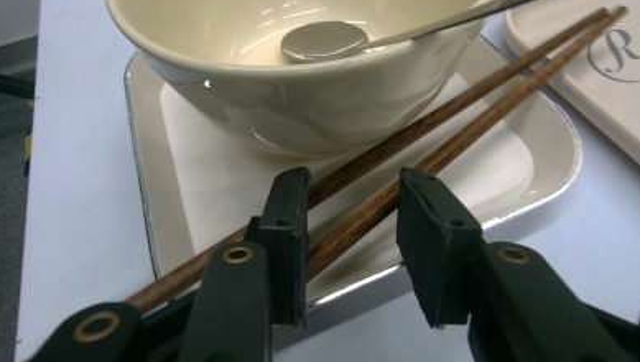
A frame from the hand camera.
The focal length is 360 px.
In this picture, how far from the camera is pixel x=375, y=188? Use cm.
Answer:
Somewhere near 13.5 cm.
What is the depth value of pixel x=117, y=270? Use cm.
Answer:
Roughly 12.9 cm.
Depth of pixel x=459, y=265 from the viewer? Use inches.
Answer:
It's roughly 2.8 in from the lens.
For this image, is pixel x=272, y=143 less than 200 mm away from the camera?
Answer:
yes
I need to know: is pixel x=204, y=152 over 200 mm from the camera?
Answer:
no
